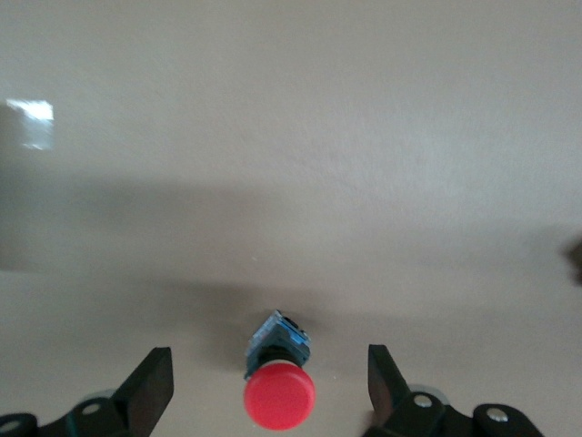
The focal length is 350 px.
### What three-part shift, in the hand's frame, reaches the red button located at (279,394)?
A. 0.002 meters right, then 0.038 meters down, then 0.031 meters forward
B. 0.002 meters right, then 0.038 meters up, then 0.031 meters forward
A

